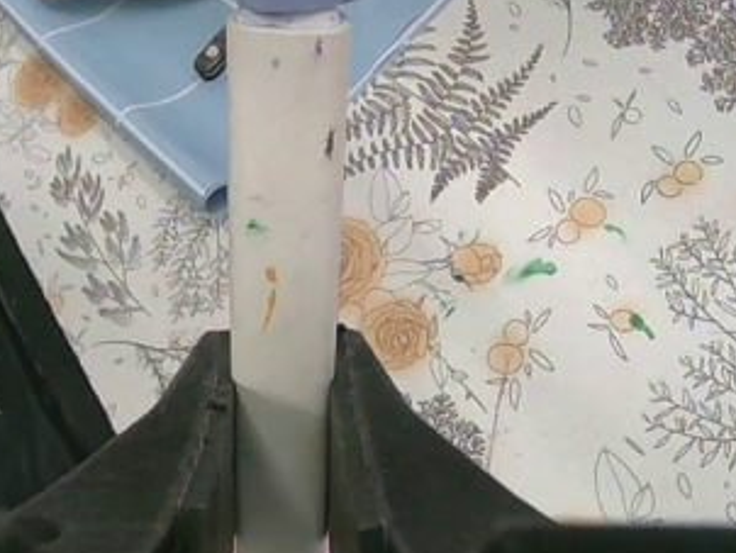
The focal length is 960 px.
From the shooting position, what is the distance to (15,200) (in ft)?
1.512

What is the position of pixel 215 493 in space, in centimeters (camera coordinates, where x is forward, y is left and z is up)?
(8.9, 1.4, -2.0)

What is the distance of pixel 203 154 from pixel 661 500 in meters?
0.226

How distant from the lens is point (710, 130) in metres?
0.346

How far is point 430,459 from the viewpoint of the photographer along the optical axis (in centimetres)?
9.5

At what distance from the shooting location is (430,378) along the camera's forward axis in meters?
0.350

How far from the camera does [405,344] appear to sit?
358 mm

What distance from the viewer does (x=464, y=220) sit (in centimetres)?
36.8

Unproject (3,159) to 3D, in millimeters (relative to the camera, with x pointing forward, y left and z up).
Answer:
(475, 186, 60)

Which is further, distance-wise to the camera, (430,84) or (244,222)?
(430,84)

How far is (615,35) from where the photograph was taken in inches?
14.74

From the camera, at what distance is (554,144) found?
0.366m

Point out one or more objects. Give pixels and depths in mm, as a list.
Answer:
- white pen (291,198): 104 mm

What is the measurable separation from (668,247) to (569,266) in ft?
0.112

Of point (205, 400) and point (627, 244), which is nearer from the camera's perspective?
point (205, 400)

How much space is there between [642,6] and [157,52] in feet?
0.737

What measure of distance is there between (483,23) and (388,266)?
0.370 feet

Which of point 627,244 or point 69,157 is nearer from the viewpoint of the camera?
point 627,244
